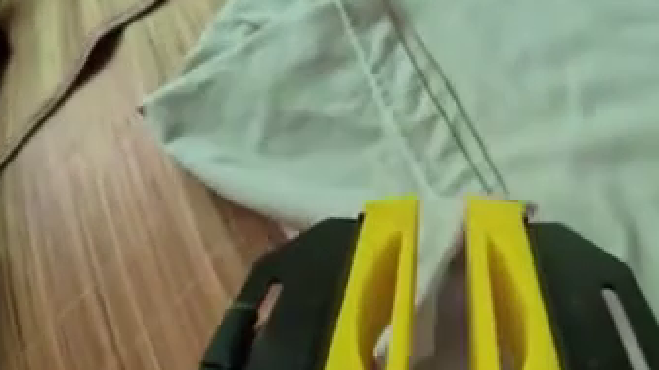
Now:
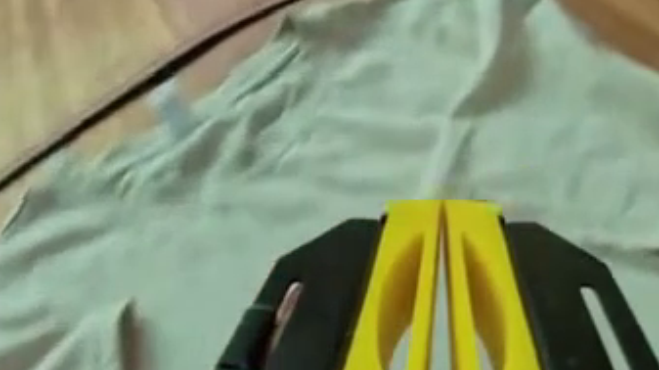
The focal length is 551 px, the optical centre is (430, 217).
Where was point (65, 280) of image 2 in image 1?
out of view
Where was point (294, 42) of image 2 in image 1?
out of view
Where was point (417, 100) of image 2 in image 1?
out of view
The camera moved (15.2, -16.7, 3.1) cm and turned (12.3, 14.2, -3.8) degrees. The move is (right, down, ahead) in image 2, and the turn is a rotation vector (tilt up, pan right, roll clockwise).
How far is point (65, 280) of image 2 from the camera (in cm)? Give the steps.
In image 1: out of view, so can't triangulate
Depth ≈ 34.3 cm
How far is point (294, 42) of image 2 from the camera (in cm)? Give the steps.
In image 1: out of view, so can't triangulate
Depth ≈ 43.6 cm
